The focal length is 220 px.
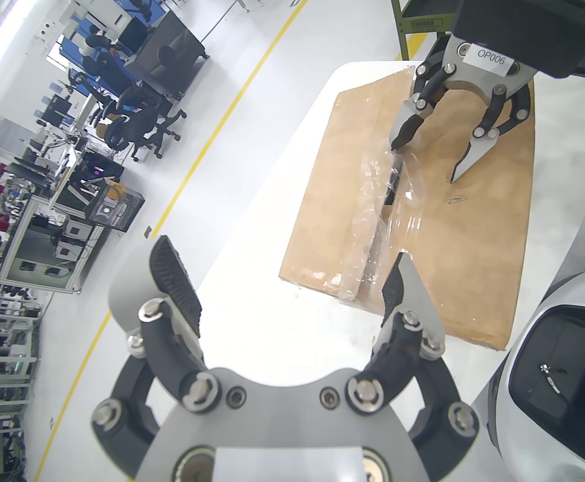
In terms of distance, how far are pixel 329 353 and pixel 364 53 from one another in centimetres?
190.4

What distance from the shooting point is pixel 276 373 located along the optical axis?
433mm

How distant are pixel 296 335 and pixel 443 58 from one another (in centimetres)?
44.9

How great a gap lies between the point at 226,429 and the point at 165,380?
0.026 m

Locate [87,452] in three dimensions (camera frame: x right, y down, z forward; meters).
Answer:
(-1.807, 1.867, 1.599)

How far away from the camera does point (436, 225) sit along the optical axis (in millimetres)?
225

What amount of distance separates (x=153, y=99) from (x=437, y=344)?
3.458m

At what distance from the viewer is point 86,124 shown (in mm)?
3693

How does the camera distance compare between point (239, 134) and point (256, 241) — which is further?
point (239, 134)

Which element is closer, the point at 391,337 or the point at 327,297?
the point at 391,337

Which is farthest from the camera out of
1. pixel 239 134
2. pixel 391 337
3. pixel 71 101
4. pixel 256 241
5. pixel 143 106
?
pixel 71 101

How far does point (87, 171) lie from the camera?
114.02 inches

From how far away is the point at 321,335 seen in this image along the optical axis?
413 millimetres

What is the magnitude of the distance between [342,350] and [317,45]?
2.290m

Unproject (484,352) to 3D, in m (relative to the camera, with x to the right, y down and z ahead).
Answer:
(0.266, 0.155, 0.291)

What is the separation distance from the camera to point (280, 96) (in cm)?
179.8

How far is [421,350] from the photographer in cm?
8.2

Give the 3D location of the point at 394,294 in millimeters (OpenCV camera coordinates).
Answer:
(50, 27, 109)

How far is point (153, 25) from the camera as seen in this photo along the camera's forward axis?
2446 millimetres

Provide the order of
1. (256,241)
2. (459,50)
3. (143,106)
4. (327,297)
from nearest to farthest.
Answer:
1. (459,50)
2. (327,297)
3. (256,241)
4. (143,106)

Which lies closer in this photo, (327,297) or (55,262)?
(327,297)

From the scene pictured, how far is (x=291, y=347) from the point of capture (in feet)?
1.424

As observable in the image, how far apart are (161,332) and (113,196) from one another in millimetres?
3097
